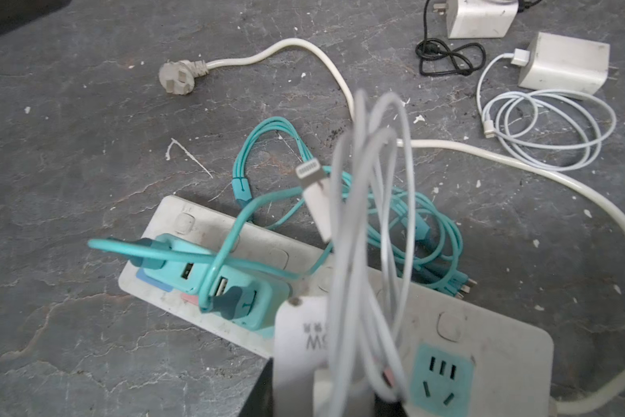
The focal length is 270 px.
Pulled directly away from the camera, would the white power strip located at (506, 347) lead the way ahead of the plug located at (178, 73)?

no

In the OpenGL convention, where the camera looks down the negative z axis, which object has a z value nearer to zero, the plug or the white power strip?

the white power strip

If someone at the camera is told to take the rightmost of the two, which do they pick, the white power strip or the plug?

the white power strip

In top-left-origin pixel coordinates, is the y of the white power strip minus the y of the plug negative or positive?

positive

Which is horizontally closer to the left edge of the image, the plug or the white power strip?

the plug

